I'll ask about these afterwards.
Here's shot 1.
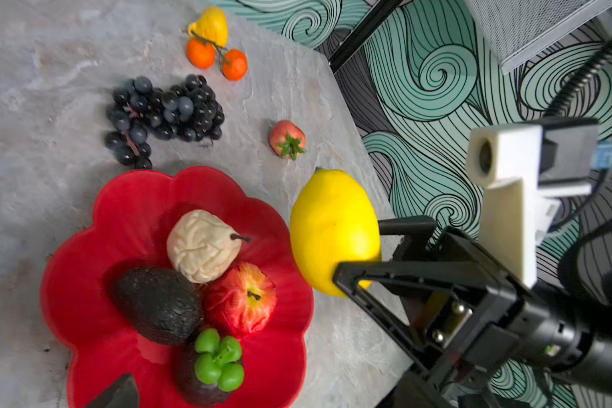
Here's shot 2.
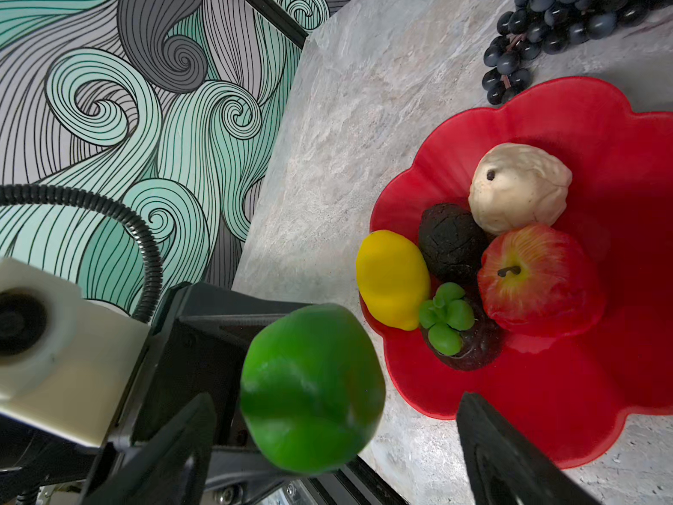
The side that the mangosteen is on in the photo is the right.
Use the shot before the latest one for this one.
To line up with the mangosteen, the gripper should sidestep left.
